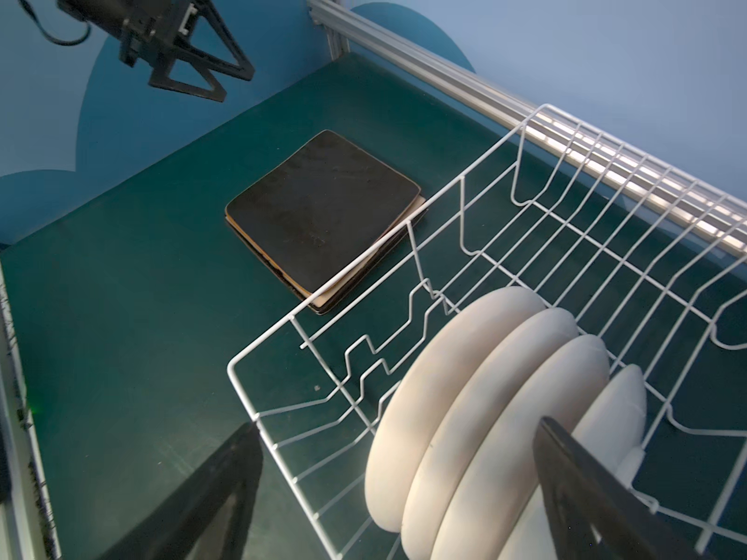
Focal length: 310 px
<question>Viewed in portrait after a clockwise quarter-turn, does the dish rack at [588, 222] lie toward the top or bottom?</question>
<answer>bottom</answer>
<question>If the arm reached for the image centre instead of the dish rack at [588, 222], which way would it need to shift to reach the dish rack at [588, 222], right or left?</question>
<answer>right</answer>
